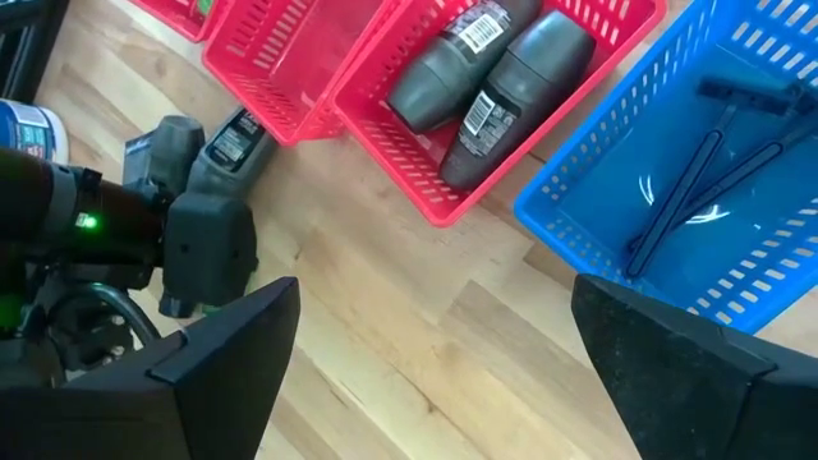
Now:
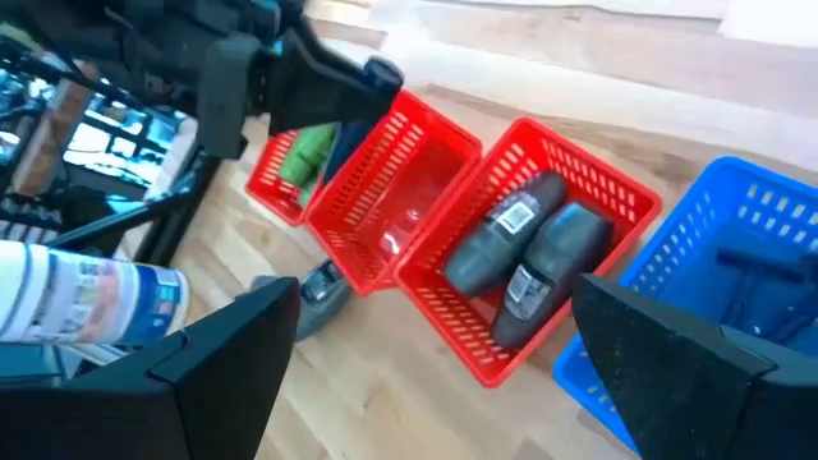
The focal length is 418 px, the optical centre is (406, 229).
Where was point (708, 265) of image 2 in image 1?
[688, 95]
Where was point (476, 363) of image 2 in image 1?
[426, 202]
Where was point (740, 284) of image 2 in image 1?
[717, 116]
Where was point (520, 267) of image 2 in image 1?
[482, 94]
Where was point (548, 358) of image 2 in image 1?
[502, 199]
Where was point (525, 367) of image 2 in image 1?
[476, 206]
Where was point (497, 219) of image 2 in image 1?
[459, 34]
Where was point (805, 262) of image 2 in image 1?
[792, 90]
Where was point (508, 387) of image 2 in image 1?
[457, 227]
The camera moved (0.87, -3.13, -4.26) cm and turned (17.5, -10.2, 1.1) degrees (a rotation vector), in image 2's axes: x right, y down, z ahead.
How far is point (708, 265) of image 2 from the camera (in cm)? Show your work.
Same point in image 1: (688, 95)
Lens distortion: small
Corrected for the turn = (688, 95) rotated by (-17.5, 10.2, -1.1) degrees = (790, 211)
Parallax in x = 790 - 708 = 82 px
Pixels from centre = 790 - 406 = 384 px
Depth = (focal length * move right - pixels from centre * move ahead) / parallax = (418 * 0.87 - 384 * (-4.26)) / 82 = (363.66 - (-1635.84)) / 82 = 1999.5 / 82 = 24.4 cm
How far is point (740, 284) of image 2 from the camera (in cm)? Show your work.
Same point in image 1: (717, 116)
Lens distortion: small
Corrected for the turn = (717, 116) rotated by (-17.5, 10.2, -1.1) degrees = (833, 232)
Parallax in x = 833 - 740 = 93 px
Pixels from centre = 833 - 406 = 427 px
Depth = (focal length * move right - pixels from centre * move ahead) / parallax = (418 * 0.87 - 427 * (-4.26)) / 93 = (363.66 - (-1819.02)) / 93 = 2182.68 / 93 = 23.5 cm
